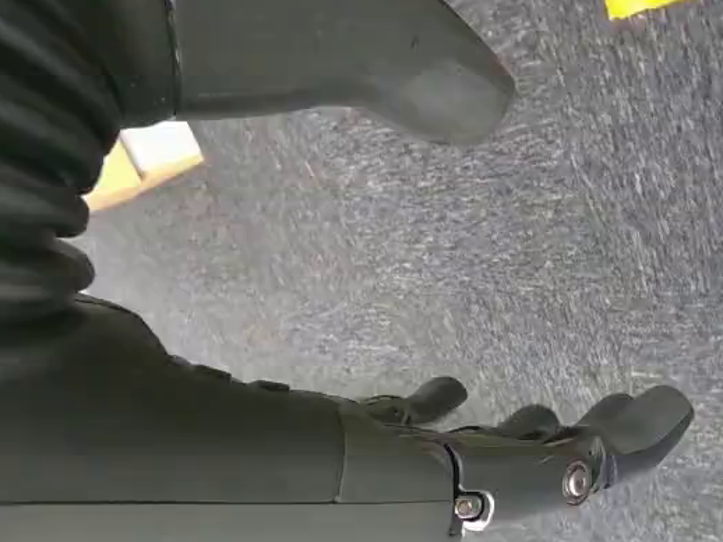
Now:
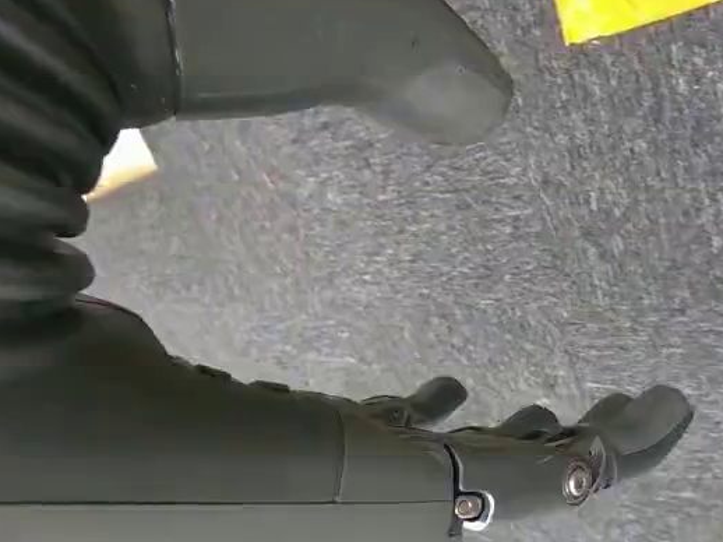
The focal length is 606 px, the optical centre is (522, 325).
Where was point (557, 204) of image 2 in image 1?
[600, 187]
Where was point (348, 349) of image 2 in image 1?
[389, 338]
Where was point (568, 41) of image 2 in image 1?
[613, 16]
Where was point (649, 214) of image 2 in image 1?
[697, 196]
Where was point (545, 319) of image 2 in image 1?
[586, 306]
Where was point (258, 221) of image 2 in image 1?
[301, 210]
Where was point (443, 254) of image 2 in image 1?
[483, 241]
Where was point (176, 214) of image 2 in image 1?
[223, 205]
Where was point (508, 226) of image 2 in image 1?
[550, 211]
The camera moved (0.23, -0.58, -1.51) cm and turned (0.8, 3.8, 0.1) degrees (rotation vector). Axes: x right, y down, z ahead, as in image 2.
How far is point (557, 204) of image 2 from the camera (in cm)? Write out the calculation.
In image 1: (600, 187)
Lens distortion: small
With the camera's turn undone = (600, 187) rotated by (-0.8, -3.8, -0.1) degrees = (559, 197)
Parallax in y = 197 - 204 = -7 px, too small to triangulate
Depth by eye ≈ 71.6 cm
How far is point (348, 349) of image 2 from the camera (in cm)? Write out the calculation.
In image 1: (389, 338)
Lens distortion: small
With the camera's turn undone = (389, 338) rotated by (-0.8, -3.8, -0.1) degrees = (346, 347)
Parallax in x = 346 - 348 = -2 px, too small to triangulate
Depth by eye ≈ 111.3 cm
